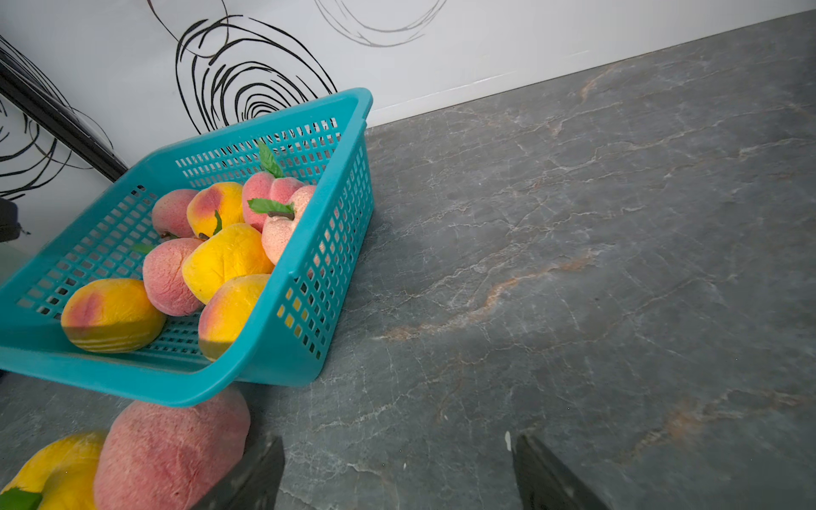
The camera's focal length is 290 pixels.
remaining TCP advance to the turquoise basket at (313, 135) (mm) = 264
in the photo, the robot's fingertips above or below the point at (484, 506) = above
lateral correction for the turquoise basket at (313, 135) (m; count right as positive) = -0.095
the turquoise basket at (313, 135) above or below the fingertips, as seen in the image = above
